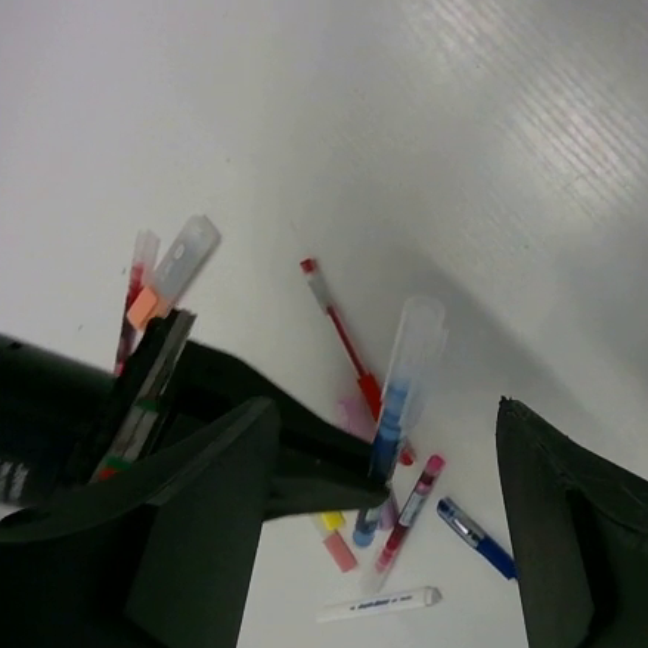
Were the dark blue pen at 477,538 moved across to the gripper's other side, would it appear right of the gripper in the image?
no
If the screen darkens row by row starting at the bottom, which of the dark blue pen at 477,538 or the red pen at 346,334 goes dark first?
the dark blue pen
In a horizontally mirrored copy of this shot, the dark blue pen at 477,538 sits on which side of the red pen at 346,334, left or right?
left
